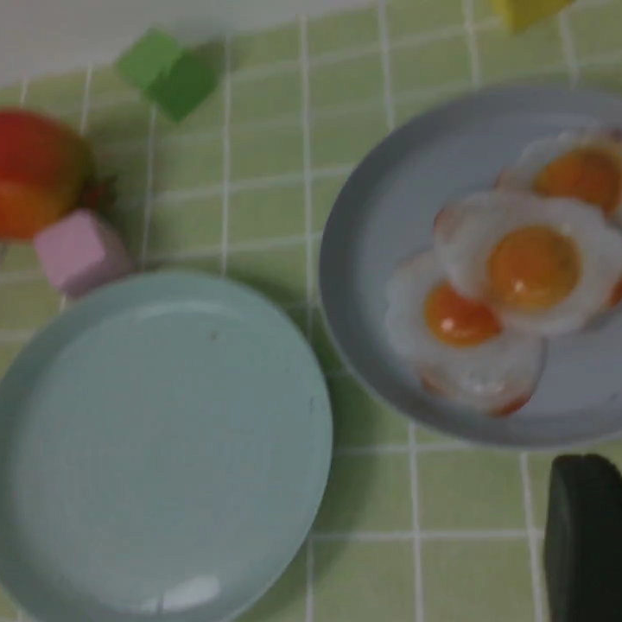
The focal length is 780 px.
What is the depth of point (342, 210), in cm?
38.5
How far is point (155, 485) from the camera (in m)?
0.377
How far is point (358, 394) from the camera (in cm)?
36.6
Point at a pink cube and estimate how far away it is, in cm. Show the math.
Location: (81, 249)
Edge pixels: (44, 271), (118, 234)
Size in the image = sqrt((118 - 44)**2 + (271 - 234)**2) = 83 px
True size ~ 4.1 cm
Depth = focal length * true size / size in the image = 780 * 4.1 / 83 = 38.5 cm
